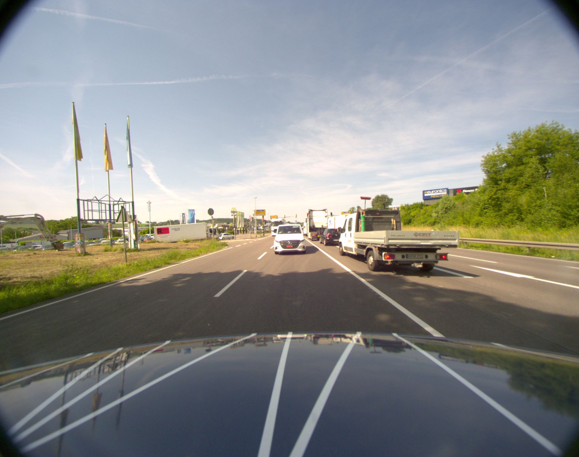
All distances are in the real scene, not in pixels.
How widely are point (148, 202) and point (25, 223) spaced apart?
4759cm

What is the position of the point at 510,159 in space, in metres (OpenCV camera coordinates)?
(32.18, -10.41, 29.78)

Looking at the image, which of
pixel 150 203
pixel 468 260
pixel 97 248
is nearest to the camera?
pixel 468 260

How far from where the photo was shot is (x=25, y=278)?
25.4ft

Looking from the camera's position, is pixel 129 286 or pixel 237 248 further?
pixel 237 248

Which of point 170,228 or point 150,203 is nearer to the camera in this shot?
point 170,228

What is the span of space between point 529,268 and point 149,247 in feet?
89.5

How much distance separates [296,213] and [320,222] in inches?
1672

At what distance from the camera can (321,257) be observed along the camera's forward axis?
11.5m

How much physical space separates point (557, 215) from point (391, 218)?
24281 mm

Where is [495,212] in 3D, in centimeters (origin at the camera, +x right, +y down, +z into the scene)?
(2896, -259, 2875)

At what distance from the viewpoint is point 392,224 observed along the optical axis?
8.56 meters

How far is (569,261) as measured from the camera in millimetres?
9609

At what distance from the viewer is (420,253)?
571 centimetres

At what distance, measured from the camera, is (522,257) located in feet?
38.1

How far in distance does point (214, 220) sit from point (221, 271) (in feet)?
63.9

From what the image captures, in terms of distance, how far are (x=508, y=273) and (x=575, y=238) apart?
37.1 feet

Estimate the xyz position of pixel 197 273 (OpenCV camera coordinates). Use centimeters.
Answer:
(-384, 175, 836)

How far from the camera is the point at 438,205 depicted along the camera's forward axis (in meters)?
45.3

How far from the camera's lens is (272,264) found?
31.3 ft

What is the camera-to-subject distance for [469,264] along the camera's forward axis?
9.14m

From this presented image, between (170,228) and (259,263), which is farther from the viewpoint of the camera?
(170,228)

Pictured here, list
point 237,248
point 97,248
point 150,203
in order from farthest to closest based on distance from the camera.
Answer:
point 150,203, point 97,248, point 237,248
